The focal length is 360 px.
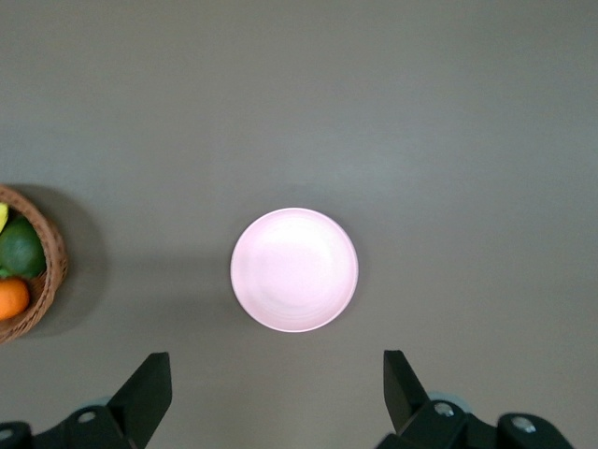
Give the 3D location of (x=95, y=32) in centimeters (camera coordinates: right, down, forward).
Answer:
(-32.3, -30.4, 56.2)

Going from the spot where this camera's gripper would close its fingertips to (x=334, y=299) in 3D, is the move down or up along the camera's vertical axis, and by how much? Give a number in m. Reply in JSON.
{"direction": "down", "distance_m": 0.057}

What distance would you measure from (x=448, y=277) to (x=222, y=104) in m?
0.458

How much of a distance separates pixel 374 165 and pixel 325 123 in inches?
3.98

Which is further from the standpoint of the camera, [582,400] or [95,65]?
[582,400]

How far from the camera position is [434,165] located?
0.578 metres

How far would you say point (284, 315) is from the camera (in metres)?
0.577

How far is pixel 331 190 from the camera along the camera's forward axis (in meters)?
0.579

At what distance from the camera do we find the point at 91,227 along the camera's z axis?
1.905ft

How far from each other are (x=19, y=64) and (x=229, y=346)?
0.558 meters

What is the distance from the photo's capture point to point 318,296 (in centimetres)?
58.1

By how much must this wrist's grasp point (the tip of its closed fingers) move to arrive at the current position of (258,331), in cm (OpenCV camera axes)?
(-6.0, 11.3, 42.9)

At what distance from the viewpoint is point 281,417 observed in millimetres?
602

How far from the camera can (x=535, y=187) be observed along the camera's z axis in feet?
1.907

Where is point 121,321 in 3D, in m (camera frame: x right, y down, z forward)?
(-0.296, 0.157, 0.590)

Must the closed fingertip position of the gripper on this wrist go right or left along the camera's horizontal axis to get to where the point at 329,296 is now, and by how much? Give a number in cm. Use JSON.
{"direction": "right", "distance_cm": 5.5}

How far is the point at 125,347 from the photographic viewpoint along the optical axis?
0.593 metres

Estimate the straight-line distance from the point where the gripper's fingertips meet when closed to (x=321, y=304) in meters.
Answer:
0.421

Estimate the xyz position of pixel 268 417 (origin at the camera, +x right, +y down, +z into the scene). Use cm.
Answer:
(-5.5, 32.1, 60.1)

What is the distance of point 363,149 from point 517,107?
0.255 m

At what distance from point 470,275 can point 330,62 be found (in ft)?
1.348

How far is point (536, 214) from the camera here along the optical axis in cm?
58.4

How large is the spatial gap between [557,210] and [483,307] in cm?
19.8
